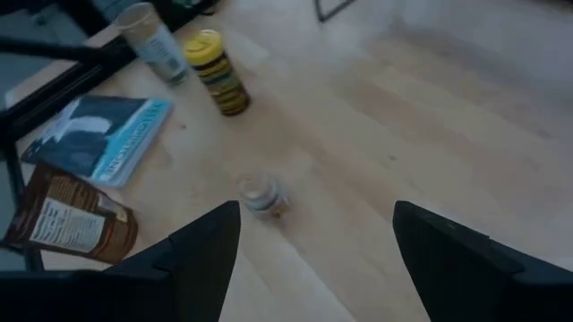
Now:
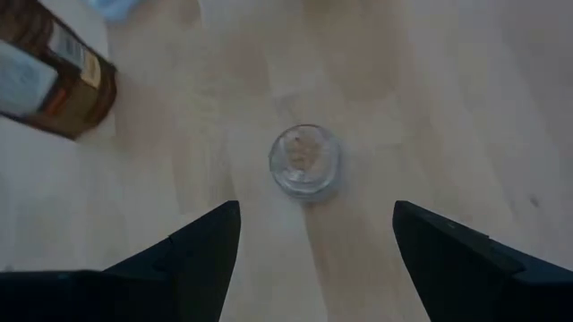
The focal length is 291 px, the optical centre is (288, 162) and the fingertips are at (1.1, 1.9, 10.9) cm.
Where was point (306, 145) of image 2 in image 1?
[252, 179]
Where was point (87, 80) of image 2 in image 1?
[120, 219]
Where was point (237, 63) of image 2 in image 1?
[203, 172]
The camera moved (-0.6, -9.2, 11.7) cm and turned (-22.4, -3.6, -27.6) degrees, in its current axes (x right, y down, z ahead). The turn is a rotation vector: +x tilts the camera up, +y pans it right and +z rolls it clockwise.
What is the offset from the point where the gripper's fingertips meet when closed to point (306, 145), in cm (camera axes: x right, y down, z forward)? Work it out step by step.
Match in image 1: (252, 179)
Lens distortion: small
Corrected for the turn = (252, 179) rotated by (22.4, 3.6, 27.6) degrees = (293, 50)
Disparity in y = 50 − 145 = -95 px
Pixels from centre = 50 − 162 = -112 px
Depth = (focal length × move down − pixels from centre × move ahead) ÷ disparity = (291 × (-9.2) − (-112) × 11.7) ÷ (-95) = (-2677.2 − (-1310.4)) ÷ (-95) = -1366.8 ÷ (-95) = 14.4 cm
Right of the camera = (x − centre x) × depth ÷ focal length = (306 − 288) × 14.4 ÷ 291 = 0.9 cm
Down from the camera = (y − centre y) × depth ÷ focal length = (145 − 162) × 14.4 ÷ 291 = -0.8 cm
From the fingertips = (right, down, depth) − fingertips = (0.9, -0.8, 14.4) − (1.1, 1.9, 10.9) = (-0.2, -2.7, 3.5) cm
Between the fingers? no
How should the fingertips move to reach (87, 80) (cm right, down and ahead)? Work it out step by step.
Match in image 1: (120, 219)
Lens distortion: small
Corrected for the turn = (120, 219) rotated by (22.4, 3.6, 27.6) degrees = (155, 26)
Disparity in x = 155 − 87 = 68 px
Pixels from centre = 155 − 288 = -133 px
Depth = (focal length × move right − pixels from centre × move ahead) ÷ disparity = (291 × (-0.6) − (-133) × 11.7) ÷ 68 = (-174.6 − (-1556.1)) ÷ 68 = 1381.5 ÷ 68 = 20.3 cm
Right of the camera ≈ -14.2 cm
Down from the camera ≈ -5.7 cm
From the fingertips = (right, down, depth) − fingertips = (-14.2, -5.7, 20.3) − (1.1, 1.9, 10.9) = (-15.3, -7.6, 9.4) cm
Between the fingers? no
